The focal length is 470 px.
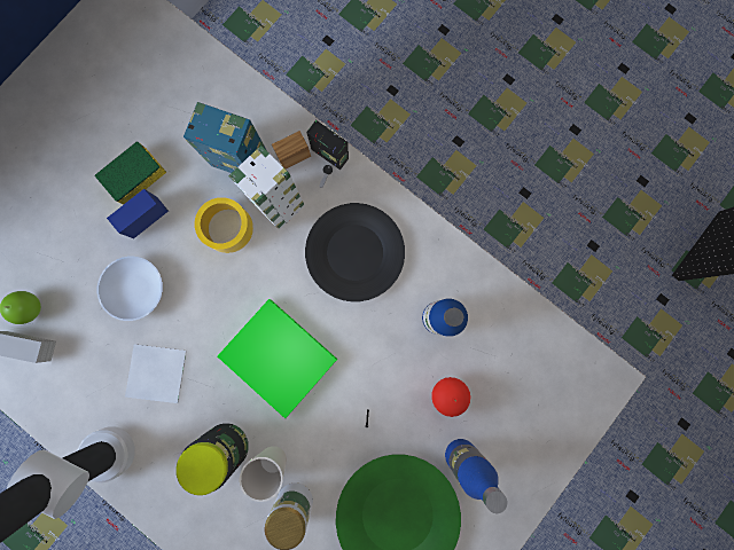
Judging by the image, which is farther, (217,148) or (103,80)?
(103,80)

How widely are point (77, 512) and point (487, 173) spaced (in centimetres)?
205.1

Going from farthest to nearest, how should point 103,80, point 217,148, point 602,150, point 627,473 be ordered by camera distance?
1. point 602,150
2. point 627,473
3. point 103,80
4. point 217,148

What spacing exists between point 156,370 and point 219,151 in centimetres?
42.6

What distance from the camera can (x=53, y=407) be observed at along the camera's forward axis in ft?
2.879

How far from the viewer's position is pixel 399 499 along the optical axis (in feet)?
2.841

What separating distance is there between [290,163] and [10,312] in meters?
0.570

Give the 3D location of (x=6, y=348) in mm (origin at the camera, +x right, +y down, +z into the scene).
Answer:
(-651, 133, 846)

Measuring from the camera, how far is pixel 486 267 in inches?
36.05

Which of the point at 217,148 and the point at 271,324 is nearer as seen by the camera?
the point at 217,148

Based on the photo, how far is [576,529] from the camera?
1773 mm

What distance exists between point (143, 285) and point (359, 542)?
625 mm

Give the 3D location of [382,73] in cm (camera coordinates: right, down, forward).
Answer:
(6.4, -83.4, 194.3)

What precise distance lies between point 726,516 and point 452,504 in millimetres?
1610

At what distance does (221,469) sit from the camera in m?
0.734

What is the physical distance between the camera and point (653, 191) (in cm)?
190.9

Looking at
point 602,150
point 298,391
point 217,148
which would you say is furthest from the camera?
point 602,150

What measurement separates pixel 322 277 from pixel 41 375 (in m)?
0.559

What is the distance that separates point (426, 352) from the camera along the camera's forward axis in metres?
0.898

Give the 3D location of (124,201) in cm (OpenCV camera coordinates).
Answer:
(-46.5, -14.2, 89.9)

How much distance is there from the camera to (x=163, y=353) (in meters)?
0.887

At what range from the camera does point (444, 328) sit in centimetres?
78.3
